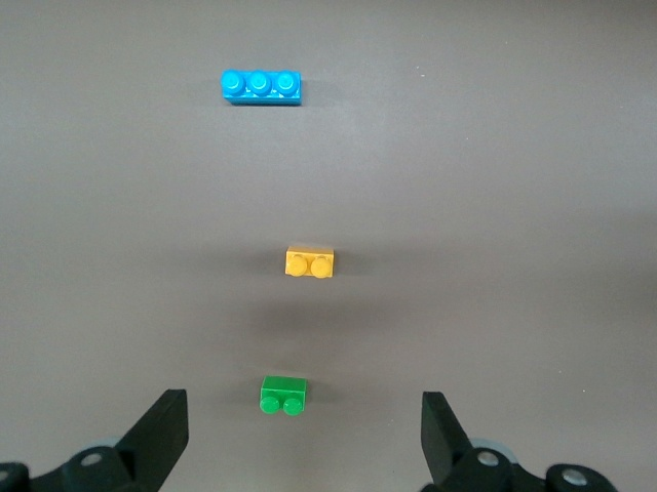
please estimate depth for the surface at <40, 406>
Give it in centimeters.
59.6 cm

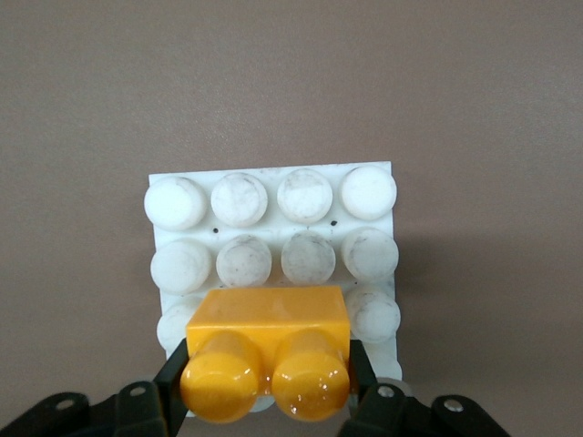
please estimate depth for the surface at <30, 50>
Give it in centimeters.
18.0 cm

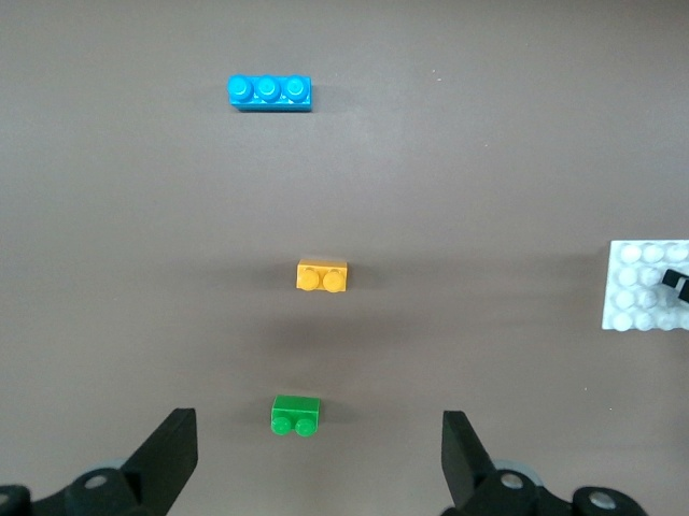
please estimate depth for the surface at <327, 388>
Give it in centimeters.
59.7 cm

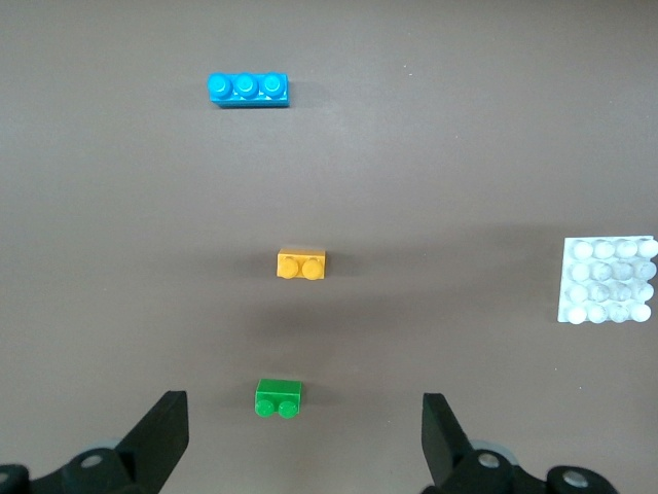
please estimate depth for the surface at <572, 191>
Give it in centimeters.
55.5 cm

